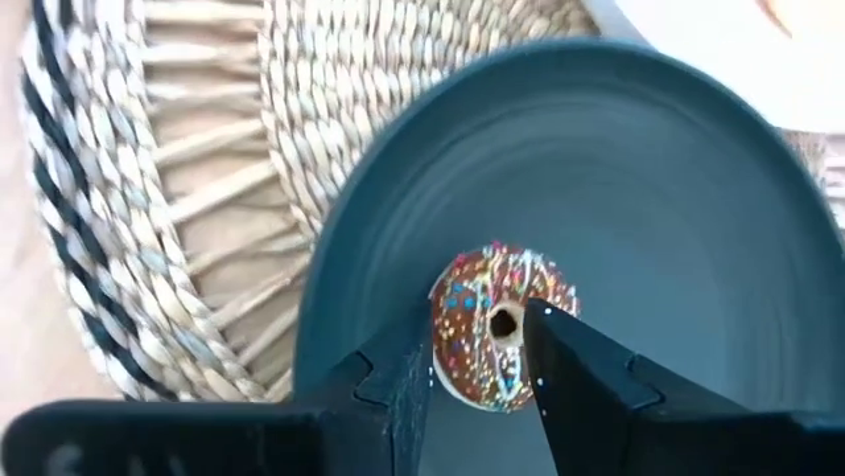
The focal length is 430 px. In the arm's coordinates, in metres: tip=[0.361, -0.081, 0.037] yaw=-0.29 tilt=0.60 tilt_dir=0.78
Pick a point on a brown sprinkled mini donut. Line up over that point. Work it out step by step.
Brown sprinkled mini donut: pixel (499, 325)
Going straight down, the gripper lands at: (451, 317)
Error right in the image: about 0.017 m
Error up in the image: about -0.002 m
Image right, in the arm's axes = (cos(yaw), sin(yaw)) = (cos(-0.29), sin(-0.29)) = (0.958, -0.286)
Image up, in the arm's axes = (-sin(yaw), cos(yaw)) = (0.286, 0.958)
Move = error right * image right + error up * image up = 0.017 * (0.958, -0.286) + (-0.002) * (0.286, 0.958) = (0.016, -0.007) m
New position = tip + move = (0.361, -0.081) + (0.016, -0.007) = (0.377, -0.088) m
Length of the move = sqrt(0.016^2 + (-0.007)^2) = 0.017 m
Lined up before moving (within 0.02 m)? 0.017 < 0.02, so yes
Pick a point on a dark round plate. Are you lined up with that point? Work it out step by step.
Dark round plate: pixel (659, 225)
Going straight down, the gripper lands at: (451, 317)
Error right in the image: about 0.091 m
Error up in the image: about 0.034 m
Image right, in the arm's axes = (cos(yaw), sin(yaw)) = (cos(-0.29), sin(-0.29)) = (0.958, -0.286)
Image up, in the arm's axes = (-sin(yaw), cos(yaw)) = (0.286, 0.958)
Move = error right * image right + error up * image up = 0.091 * (0.958, -0.286) + 0.034 * (0.286, 0.958) = (0.097, 0.007) m
New position = tip + move = (0.361, -0.081) + (0.097, 0.007) = (0.458, -0.074) m
Length of the move = sqrt(0.097^2 + 0.007^2) = 0.097 m
Lined up (within 0.02 m)? 0.097 >= 0.02, so no
